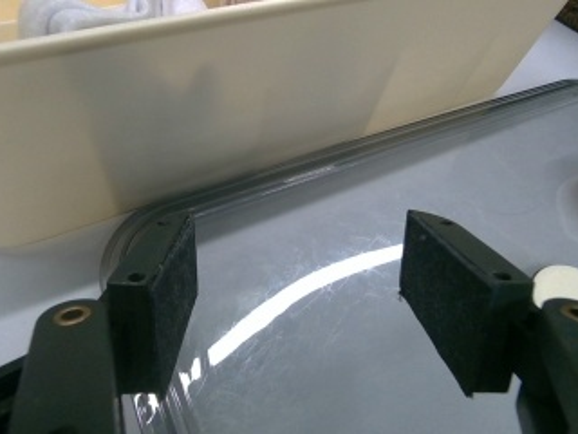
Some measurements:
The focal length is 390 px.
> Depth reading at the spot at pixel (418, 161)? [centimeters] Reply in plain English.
Along the camera's viewing axis, the spot at pixel (418, 161) is 18.9 cm out.
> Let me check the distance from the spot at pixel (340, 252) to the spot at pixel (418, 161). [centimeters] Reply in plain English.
In the real scene, the spot at pixel (340, 252) and the spot at pixel (418, 161) are separated by 6.8 cm, point to point.
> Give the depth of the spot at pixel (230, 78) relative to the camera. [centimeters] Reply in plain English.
In camera coordinates, the spot at pixel (230, 78) has a depth of 11.9 cm.
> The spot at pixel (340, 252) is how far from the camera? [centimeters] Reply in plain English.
Relative to the camera, the spot at pixel (340, 252) sits at a depth of 15.2 cm.
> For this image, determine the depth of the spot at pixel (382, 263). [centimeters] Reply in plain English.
Measured from the camera, the spot at pixel (382, 263) is 15.2 cm away.
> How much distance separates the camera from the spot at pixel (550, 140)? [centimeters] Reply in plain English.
The depth of the spot at pixel (550, 140) is 21.4 cm.
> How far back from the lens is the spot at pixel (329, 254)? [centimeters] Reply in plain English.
The distance between the lens and the spot at pixel (329, 254) is 15.1 cm.
